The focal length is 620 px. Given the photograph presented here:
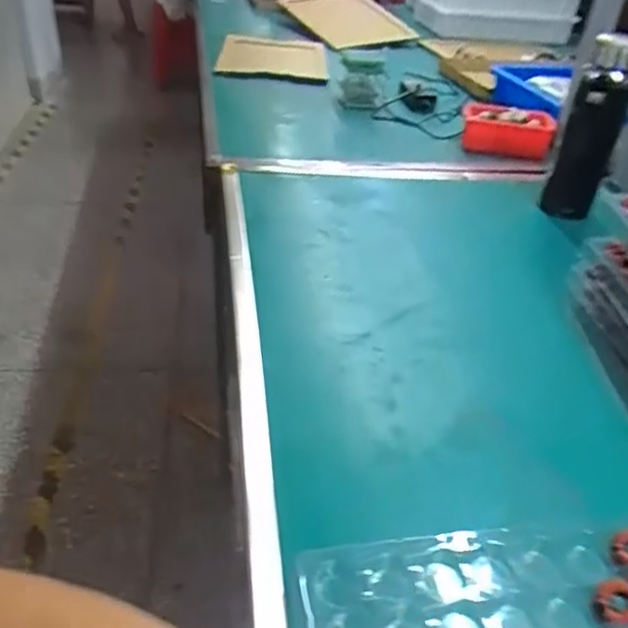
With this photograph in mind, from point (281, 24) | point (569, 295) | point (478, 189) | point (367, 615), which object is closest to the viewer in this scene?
point (367, 615)

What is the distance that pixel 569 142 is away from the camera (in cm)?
86.8

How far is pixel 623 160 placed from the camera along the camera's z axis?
3.085 ft

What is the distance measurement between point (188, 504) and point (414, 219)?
0.826 meters

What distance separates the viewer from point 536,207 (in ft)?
2.991

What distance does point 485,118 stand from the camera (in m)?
1.089

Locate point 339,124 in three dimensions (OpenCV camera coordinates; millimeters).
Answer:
(51, -374, 1256)

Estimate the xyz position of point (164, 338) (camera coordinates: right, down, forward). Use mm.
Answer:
(-428, 72, 1776)

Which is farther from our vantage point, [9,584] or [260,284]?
[260,284]

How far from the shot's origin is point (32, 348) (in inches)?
67.21

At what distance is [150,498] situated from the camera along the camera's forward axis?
4.312ft

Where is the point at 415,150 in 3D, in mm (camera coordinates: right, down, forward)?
(192, -307, 1187)

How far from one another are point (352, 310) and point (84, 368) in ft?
4.188

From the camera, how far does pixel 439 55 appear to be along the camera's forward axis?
65.09 inches

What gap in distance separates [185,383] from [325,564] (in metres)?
1.376

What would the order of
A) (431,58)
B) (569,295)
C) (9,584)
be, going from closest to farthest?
(9,584) < (569,295) < (431,58)

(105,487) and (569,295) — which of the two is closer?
(569,295)

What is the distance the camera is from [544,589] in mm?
374

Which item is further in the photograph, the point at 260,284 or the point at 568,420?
the point at 260,284

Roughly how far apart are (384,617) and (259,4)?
2.167m

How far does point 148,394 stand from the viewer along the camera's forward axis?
1.683 metres

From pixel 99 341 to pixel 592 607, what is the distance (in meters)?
1.604

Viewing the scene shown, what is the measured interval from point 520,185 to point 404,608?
770 millimetres
